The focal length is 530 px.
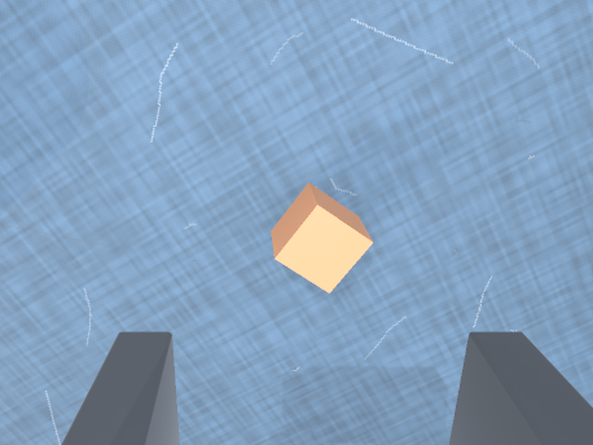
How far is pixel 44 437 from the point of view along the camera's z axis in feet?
0.835

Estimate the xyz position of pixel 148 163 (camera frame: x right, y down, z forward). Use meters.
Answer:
(-0.059, -0.023, 0.208)

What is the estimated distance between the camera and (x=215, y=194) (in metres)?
0.216

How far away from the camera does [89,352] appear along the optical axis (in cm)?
23.8

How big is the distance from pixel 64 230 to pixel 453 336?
18.1cm

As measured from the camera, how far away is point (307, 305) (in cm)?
24.0

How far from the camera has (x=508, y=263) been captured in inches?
9.50

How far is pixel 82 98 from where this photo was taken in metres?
0.196

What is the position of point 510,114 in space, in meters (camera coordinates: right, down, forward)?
(0.083, -0.042, 0.216)

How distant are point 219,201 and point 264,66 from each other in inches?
2.21

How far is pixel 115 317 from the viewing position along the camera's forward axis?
0.233 metres

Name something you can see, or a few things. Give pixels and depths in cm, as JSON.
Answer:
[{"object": "block", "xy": [319, 238], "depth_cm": 19.9}]

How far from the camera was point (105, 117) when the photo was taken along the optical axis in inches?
7.85
